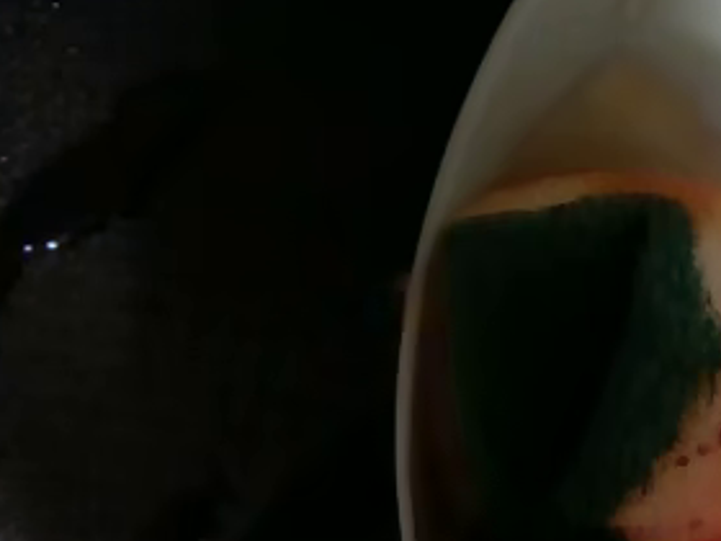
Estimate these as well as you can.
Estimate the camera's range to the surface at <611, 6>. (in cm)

10.1 cm.

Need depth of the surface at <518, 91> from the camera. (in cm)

10.2 cm.

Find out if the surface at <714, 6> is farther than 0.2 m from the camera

No.

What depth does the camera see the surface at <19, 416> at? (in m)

0.109 m.

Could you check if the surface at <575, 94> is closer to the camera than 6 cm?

No.

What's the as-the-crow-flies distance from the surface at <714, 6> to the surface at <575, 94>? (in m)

0.022 m.

